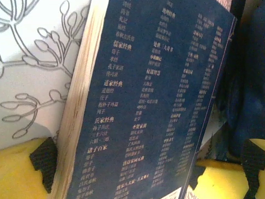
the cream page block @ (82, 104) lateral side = Left
